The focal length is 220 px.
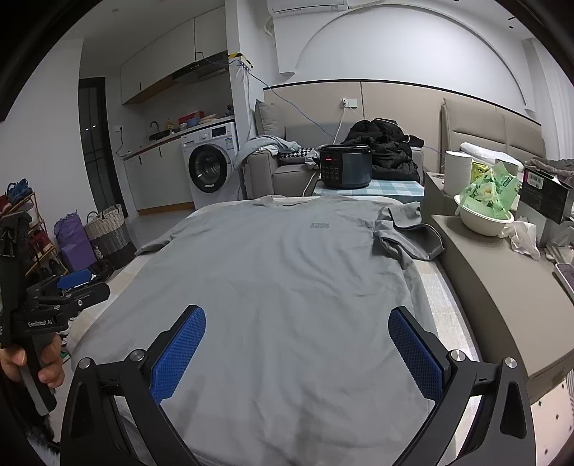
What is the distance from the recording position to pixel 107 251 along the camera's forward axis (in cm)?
129.2

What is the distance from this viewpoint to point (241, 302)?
0.978 ft

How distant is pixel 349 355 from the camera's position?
0.685ft

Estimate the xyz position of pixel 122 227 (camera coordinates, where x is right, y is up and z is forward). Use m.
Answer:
(-1.361, 0.151, 1.327)

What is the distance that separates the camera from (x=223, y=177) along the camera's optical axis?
196.9 cm

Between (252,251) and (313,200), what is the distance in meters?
0.297

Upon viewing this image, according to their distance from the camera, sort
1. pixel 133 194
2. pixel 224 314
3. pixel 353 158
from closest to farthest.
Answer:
pixel 224 314 → pixel 353 158 → pixel 133 194

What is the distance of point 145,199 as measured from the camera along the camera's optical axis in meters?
2.443

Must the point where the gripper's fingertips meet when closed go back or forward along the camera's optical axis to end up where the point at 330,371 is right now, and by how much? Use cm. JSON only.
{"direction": "forward", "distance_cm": 6.6}

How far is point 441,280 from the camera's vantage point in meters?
0.294

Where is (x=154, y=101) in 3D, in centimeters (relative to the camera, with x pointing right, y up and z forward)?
(-194.7, 200.0, 205.5)

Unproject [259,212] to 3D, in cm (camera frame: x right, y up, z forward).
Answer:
(-10.0, 9.5, 59.8)

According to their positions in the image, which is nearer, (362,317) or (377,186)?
(362,317)

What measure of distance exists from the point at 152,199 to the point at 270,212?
2.667m

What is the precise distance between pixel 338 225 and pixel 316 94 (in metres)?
2.302

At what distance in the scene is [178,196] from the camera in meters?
2.359

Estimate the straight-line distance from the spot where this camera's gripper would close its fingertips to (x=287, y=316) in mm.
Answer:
149

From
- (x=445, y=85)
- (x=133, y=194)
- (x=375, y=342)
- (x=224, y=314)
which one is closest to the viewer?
(x=375, y=342)

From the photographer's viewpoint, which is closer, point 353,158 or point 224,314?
point 224,314

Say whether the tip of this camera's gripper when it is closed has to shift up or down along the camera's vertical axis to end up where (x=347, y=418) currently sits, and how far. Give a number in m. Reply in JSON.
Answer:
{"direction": "down", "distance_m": 0.117}

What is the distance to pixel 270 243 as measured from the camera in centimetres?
43.4

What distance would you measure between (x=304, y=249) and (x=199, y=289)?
198mm

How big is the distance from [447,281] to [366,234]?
19.0 cm

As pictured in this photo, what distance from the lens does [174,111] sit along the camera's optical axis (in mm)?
2133

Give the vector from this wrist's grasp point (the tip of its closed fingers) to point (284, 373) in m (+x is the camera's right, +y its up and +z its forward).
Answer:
(-0.012, -0.094, 0.069)

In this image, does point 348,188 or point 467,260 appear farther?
point 348,188

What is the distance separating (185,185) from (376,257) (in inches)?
98.12
